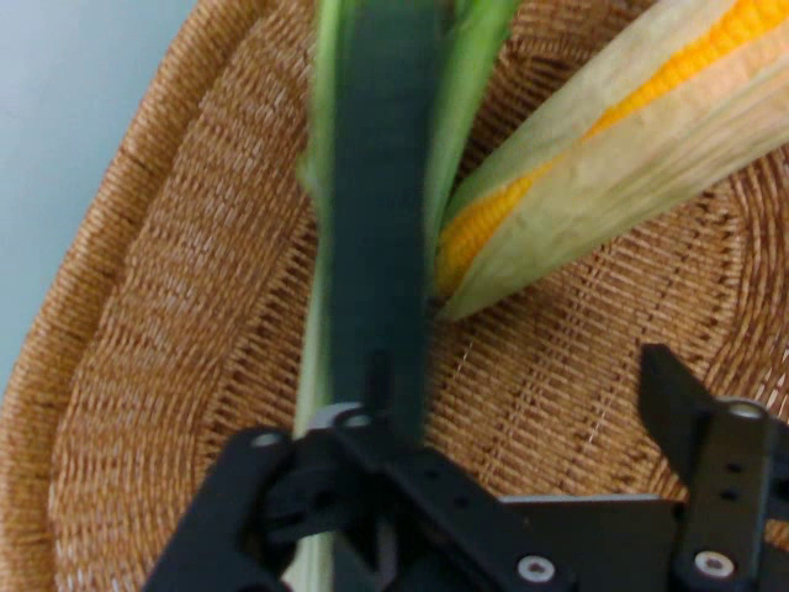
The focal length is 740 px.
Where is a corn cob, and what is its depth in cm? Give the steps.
Location: (592, 160)
Endpoints: (570, 79), (650, 217)
Size in pixels = √((650 - 570)² + (217 - 79)²) = 160 px
Actual size ≈ 5.0 cm
Depth = focal length × actual size / size in pixels = 740 × 5.0 / 160 = 23.1 cm
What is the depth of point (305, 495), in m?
0.131
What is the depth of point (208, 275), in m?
0.309
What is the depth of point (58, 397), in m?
0.300
